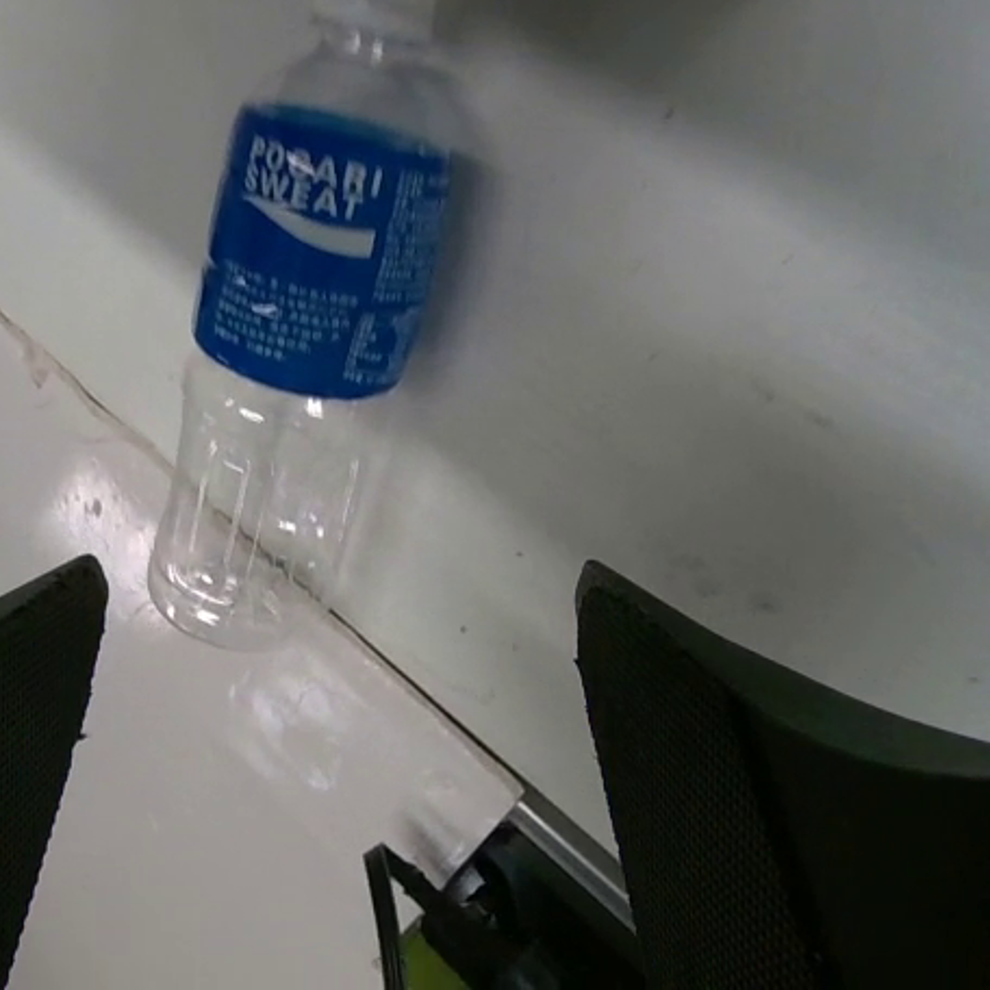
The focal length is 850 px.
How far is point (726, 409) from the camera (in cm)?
22.6
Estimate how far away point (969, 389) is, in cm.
19.4
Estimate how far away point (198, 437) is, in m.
0.286
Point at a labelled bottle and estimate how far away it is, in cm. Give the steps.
Location: (326, 235)
Opposite edges: (204, 275), (419, 318)
Size in the image = √((419 - 204)² + (318 - 275)²) = 219 px
Real size ≈ 6.1 cm
Distance from the camera = focal length × real size / size in the image = 850 × 6.1 / 219 = 23.7 cm
